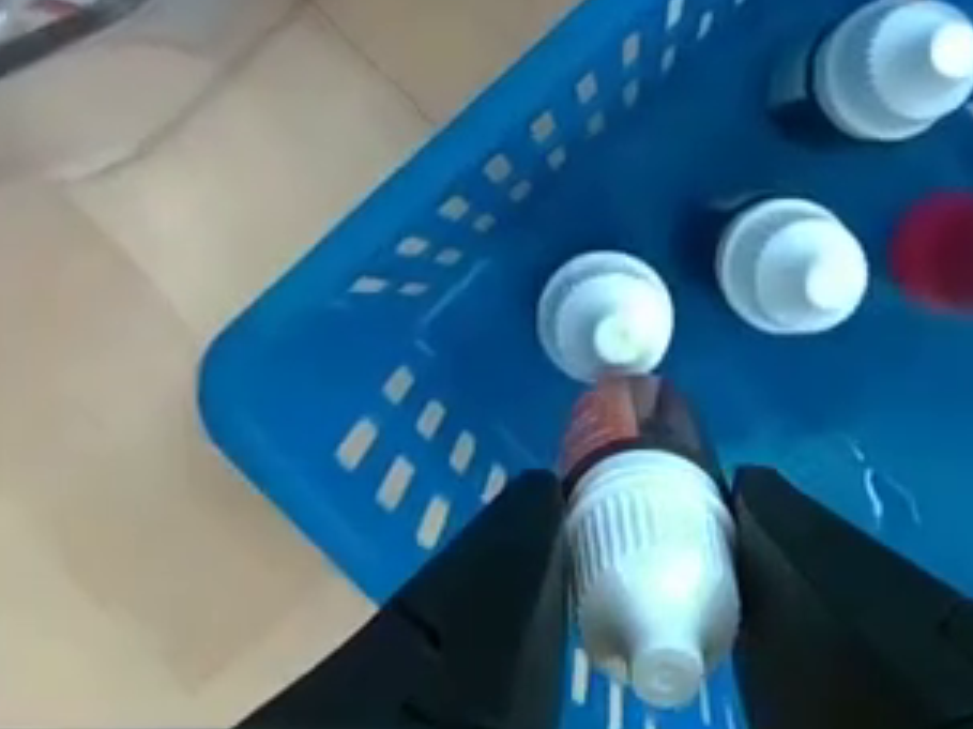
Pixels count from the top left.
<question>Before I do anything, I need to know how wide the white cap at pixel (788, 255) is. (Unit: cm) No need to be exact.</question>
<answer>2 centimetres</answer>
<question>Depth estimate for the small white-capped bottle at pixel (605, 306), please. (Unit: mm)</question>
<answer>Depth: 146 millimetres.</answer>
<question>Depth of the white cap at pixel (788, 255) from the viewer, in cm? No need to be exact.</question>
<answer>Approximately 14 centimetres.</answer>
